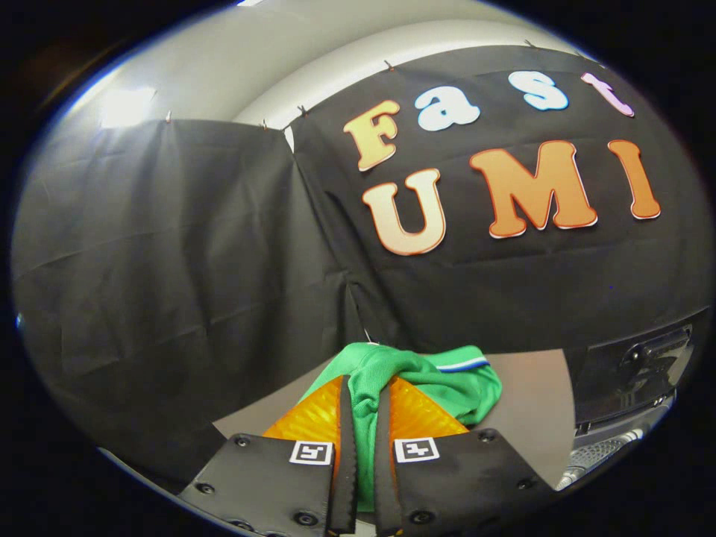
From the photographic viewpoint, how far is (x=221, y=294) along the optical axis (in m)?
0.75

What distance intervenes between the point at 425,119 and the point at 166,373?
1.39 meters

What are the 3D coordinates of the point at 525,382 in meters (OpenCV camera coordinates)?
(0.220, 0.169, 0.231)

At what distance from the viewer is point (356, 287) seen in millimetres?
1126

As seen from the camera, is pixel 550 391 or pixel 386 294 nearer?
pixel 550 391

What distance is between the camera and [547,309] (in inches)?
24.95

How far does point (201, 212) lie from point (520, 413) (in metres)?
1.06

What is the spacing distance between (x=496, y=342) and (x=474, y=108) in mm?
1026

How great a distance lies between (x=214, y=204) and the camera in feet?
2.64

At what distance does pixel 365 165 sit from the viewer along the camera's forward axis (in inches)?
38.40

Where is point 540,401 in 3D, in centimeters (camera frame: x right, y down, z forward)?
(21.4, 17.6, 18.2)

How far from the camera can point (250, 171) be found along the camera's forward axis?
956 millimetres

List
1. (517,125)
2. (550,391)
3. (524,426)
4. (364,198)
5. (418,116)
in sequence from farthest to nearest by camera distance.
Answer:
1. (364,198)
2. (418,116)
3. (517,125)
4. (550,391)
5. (524,426)

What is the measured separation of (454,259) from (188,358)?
1.00 meters

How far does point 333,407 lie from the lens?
0.307 ft

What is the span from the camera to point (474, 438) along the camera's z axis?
0.06 meters

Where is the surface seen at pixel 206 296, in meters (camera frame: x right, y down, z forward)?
(-0.513, 0.102, 0.712)

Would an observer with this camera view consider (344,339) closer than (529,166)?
No

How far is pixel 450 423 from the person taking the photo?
7.6 cm

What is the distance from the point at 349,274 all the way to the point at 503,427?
3.273ft

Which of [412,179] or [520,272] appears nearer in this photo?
[520,272]

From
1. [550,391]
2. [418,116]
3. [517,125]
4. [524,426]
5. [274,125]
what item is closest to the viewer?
[524,426]

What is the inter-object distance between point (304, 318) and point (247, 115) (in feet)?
5.96
